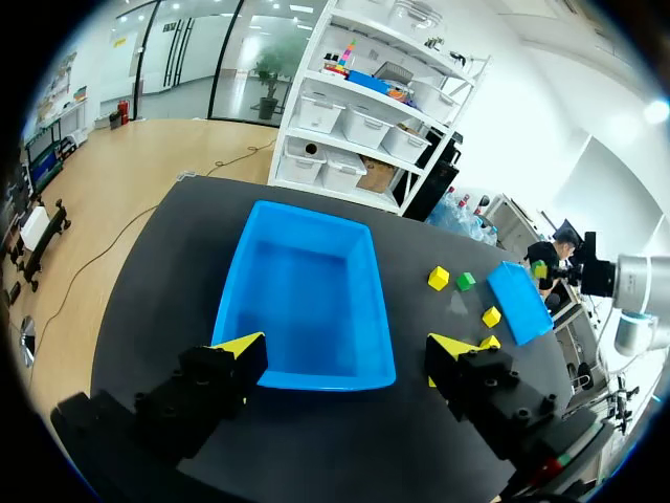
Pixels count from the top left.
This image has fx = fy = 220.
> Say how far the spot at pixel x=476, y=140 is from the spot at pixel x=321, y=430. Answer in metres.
approx. 2.74 metres
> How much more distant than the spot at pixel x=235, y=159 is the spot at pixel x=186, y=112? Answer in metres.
approx. 0.30 metres
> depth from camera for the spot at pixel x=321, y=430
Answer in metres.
approx. 0.19 metres
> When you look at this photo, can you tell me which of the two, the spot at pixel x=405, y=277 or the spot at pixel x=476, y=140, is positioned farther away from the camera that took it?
the spot at pixel x=476, y=140
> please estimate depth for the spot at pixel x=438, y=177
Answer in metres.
approx. 1.73 metres
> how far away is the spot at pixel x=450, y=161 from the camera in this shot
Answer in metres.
approx. 1.71 metres
